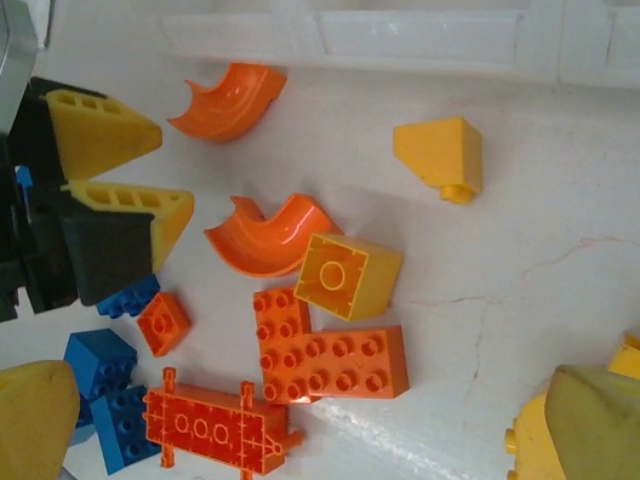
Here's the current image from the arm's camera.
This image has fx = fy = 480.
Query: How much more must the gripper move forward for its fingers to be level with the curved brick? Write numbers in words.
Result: Seven inches
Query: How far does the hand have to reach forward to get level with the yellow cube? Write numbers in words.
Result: Four inches
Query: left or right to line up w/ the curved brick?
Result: Left
